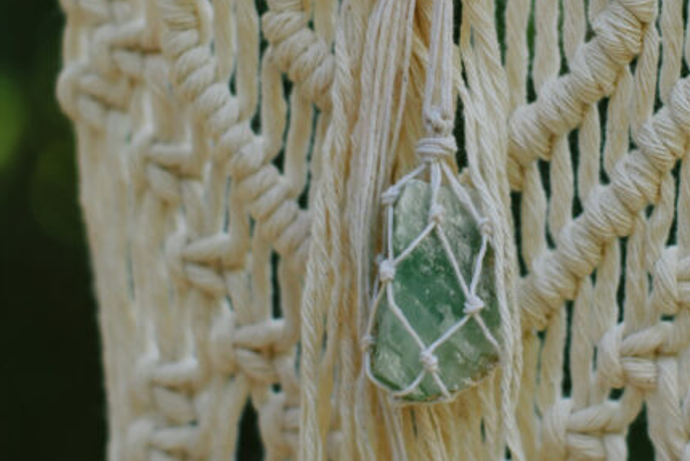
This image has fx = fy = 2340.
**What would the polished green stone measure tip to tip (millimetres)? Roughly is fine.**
36 millimeters

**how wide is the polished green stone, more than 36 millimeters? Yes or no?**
No

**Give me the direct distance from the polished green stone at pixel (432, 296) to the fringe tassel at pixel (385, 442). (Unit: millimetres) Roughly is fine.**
30 millimeters

